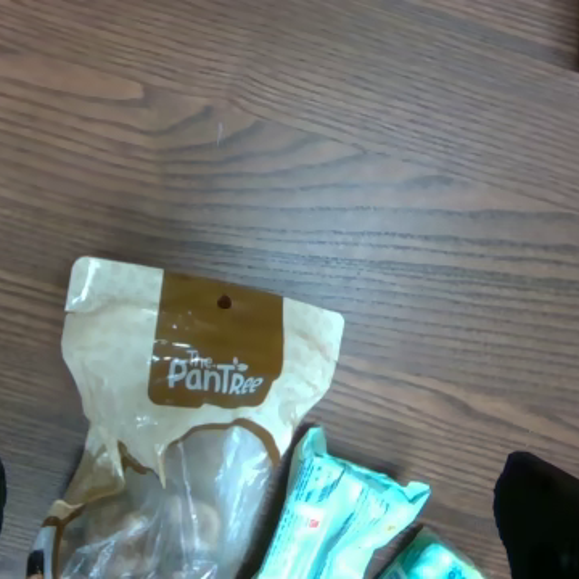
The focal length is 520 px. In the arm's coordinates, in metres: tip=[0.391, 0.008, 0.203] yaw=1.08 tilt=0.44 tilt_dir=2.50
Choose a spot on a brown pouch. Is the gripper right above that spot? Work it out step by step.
Brown pouch: pixel (203, 362)
Where the gripper would land: (217, 354)
Gap right in the picture ≈ -0.007 m
Gap up in the picture ≈ -0.004 m
Picture right, in the arm's axes = (cos(yaw), sin(yaw)) = (cos(1.08), sin(1.08)) = (0.471, 0.882)
Picture up, in the arm's axes = (-sin(yaw), cos(yaw)) = (-0.882, 0.471)
Move = gap right × picture right + gap up × picture up = -0.007 × (0.471, 0.882) + (-0.004) × (-0.882, 0.471) = (0.000, -0.008) m
Target = tip + move = (0.391, 0.008) + (0.000, -0.008) = (0.391, 0.000) m
Distance to move = √(0.000² + (-0.008)²) = 0.008 m
Lined up (within 0.02 m)? 0.008 < 0.02, so yes
